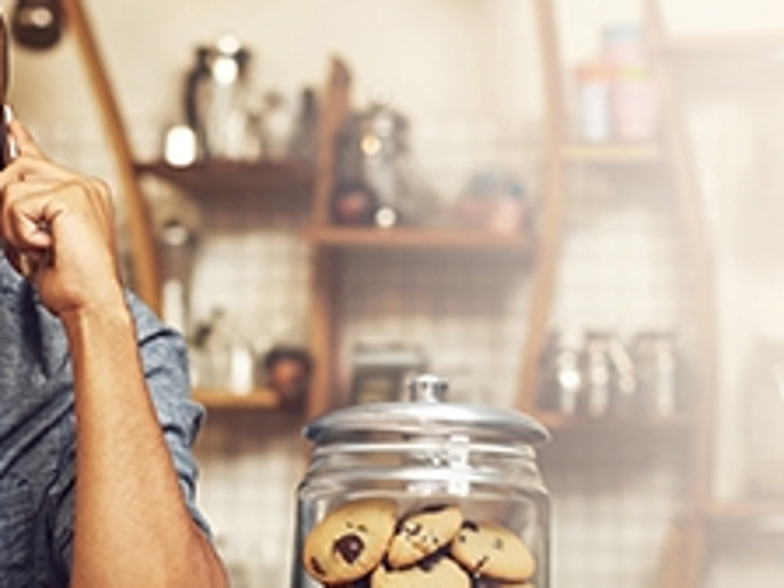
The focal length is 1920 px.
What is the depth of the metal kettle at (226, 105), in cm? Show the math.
Edges: (222, 35), (233, 160)
Actual size ≈ 27.4 cm
Apparent size = √((233 - 222)² + (160 - 35)²) = 125 px
Depth = focal length × actual size / apparent size = 1920 × 27.4 / 125 = 420.9 cm
